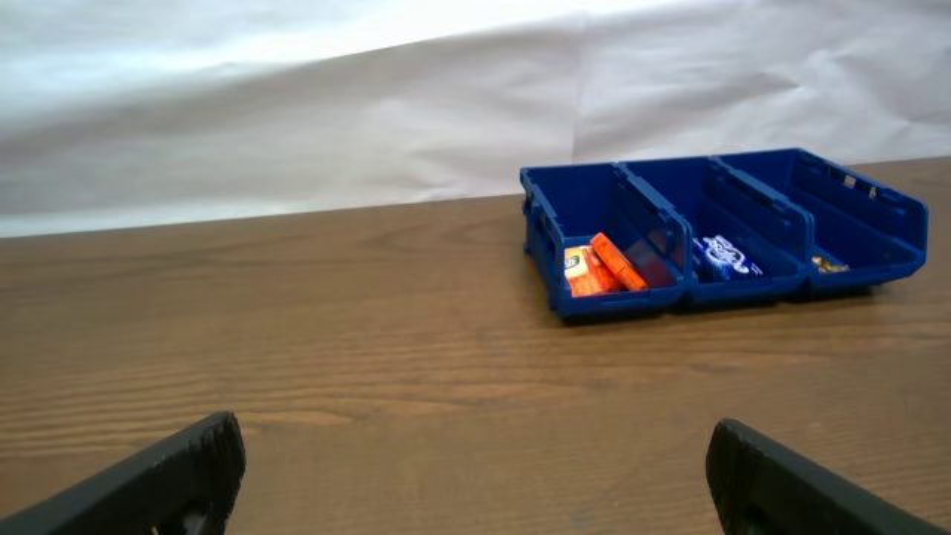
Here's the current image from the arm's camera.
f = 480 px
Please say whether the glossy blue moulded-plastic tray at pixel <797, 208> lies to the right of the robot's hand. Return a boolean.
True
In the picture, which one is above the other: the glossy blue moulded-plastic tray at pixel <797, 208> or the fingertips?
The glossy blue moulded-plastic tray at pixel <797, 208>
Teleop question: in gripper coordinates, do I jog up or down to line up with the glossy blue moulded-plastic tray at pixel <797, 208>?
Down
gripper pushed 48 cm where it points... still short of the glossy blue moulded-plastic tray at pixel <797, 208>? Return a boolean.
False
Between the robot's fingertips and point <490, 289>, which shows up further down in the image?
The robot's fingertips
